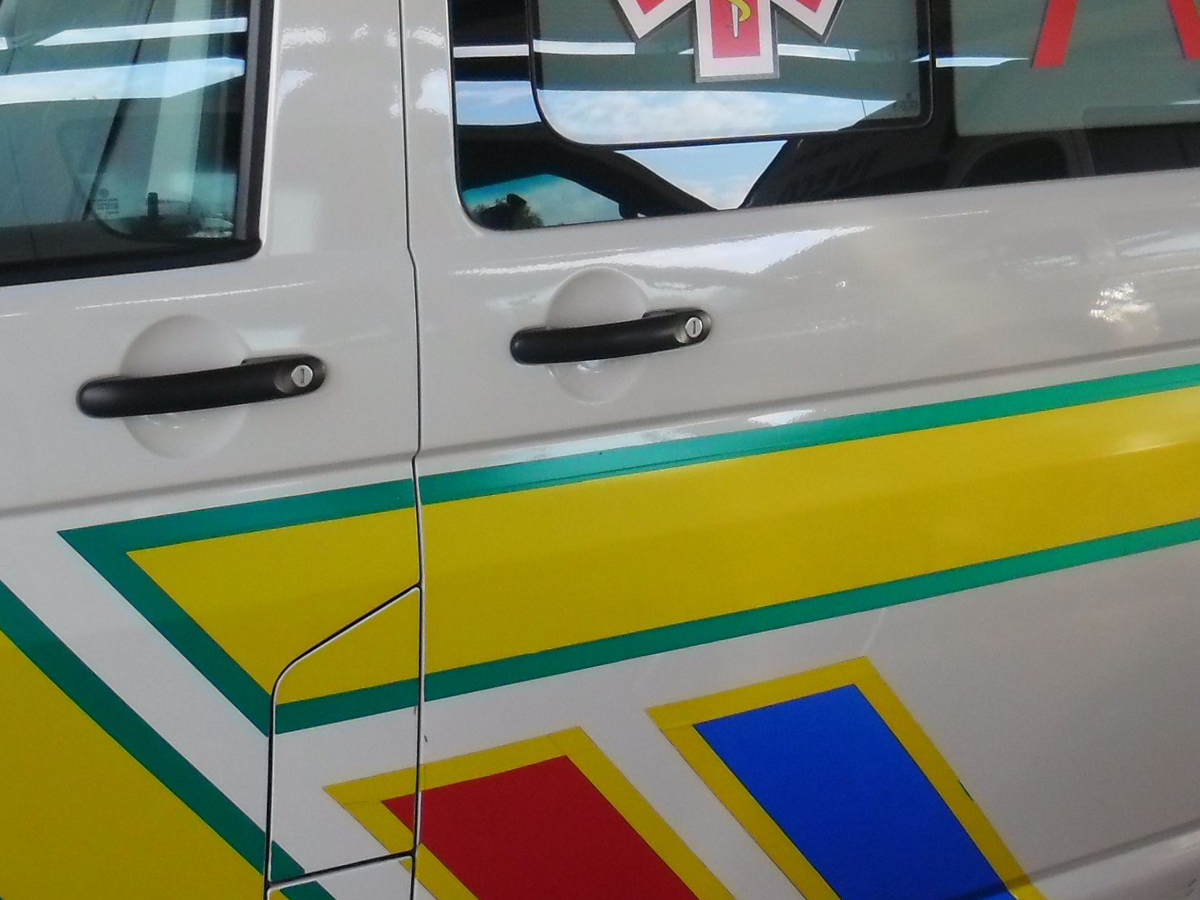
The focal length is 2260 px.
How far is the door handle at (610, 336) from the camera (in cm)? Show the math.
Edge pixels: (510, 352), (711, 324)
Physical size ≈ 18.2 cm
Size in pixels = √((711 − 510)² + (352 − 324)²) = 203 px
Distance from the camera = focal length × physical size / size in pixels = 2260 × 18.2 / 203 = 202.6 cm
